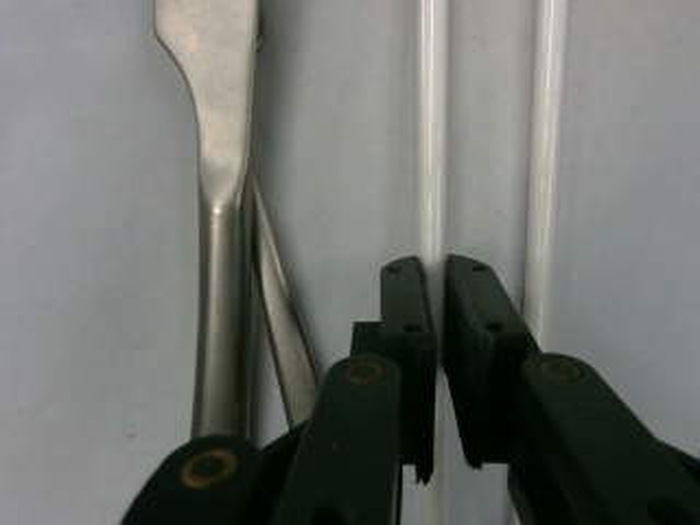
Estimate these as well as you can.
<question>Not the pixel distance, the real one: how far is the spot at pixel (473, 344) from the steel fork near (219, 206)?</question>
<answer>About 0.063 meters</answer>
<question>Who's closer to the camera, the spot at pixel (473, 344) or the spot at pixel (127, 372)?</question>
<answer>The spot at pixel (473, 344)</answer>
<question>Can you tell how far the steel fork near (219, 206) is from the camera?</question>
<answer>About 0.106 meters</answer>
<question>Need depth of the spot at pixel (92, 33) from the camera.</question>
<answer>About 0.119 meters</answer>
